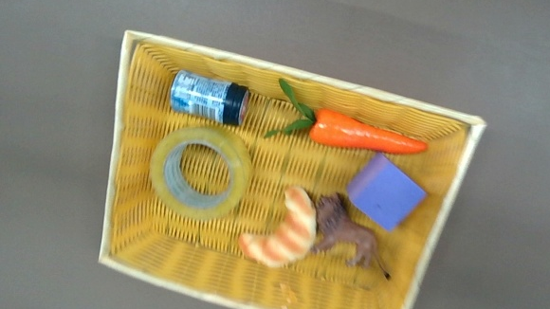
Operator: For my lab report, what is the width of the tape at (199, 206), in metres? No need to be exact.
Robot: About 0.11 m.
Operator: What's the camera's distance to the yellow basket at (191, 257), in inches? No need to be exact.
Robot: Estimated at 18 in.
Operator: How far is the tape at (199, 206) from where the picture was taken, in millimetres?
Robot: It's 443 mm away.
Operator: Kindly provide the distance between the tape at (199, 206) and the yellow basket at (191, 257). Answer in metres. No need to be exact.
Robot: roughly 0.07 m
